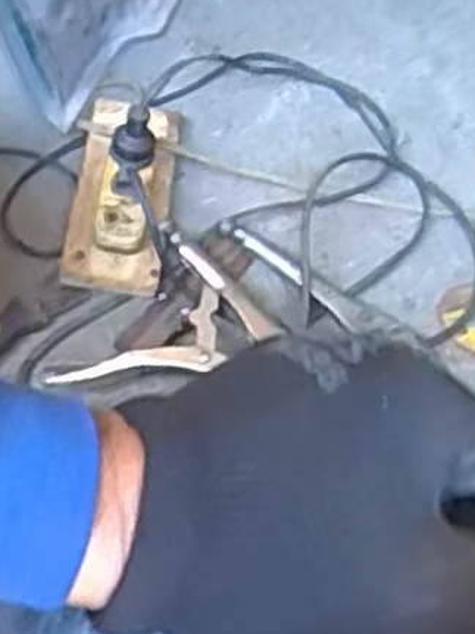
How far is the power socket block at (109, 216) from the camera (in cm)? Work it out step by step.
Endpoints: (124, 100), (91, 290)
Real size ≈ 16.7 cm
Size in the image = sqrt((124 - 91)^2 + (290 - 100)^2) = 193 px
Focal length ≈ 1040 px
Depth = focal length * real size / size in the image = 1040 * 16.7 / 193 = 90.0 cm
